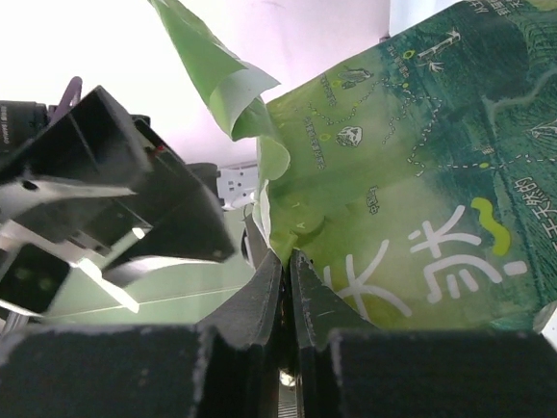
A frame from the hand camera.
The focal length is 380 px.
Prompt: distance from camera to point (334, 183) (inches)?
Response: About 7.0 in.

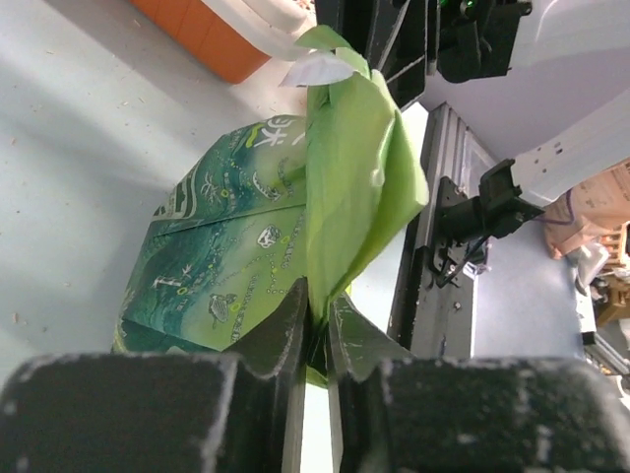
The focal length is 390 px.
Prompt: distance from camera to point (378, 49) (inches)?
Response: About 8.4 in.

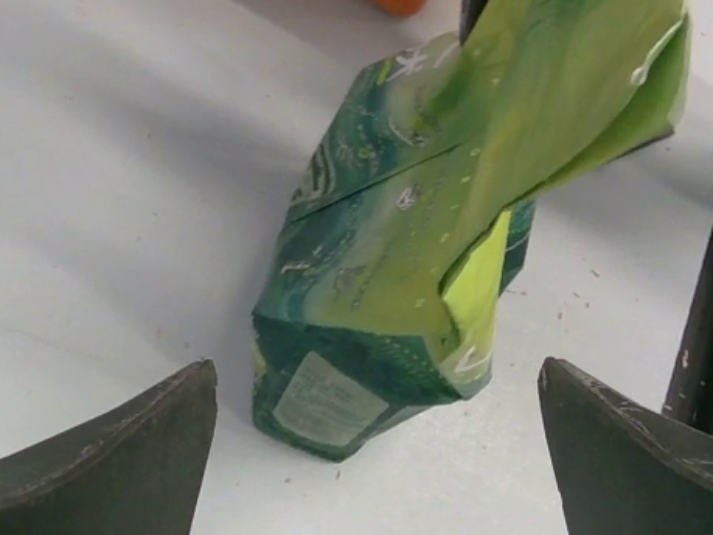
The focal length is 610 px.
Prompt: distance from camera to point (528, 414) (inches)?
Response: About 16.1 in.

